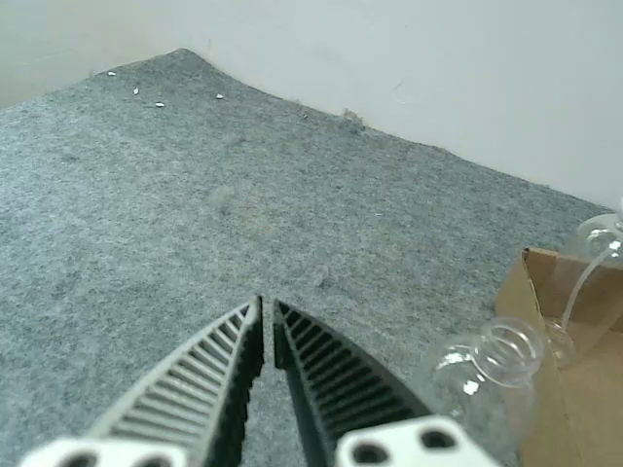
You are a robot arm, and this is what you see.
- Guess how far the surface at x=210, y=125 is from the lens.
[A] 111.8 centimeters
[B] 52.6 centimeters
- B
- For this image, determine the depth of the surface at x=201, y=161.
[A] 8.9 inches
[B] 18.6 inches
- B
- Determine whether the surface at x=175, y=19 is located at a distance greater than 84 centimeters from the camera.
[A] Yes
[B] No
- B
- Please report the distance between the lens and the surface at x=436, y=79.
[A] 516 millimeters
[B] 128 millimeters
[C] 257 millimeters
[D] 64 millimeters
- A
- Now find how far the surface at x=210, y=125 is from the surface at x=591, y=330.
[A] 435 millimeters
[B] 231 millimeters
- A
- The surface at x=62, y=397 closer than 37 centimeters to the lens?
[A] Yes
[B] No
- A
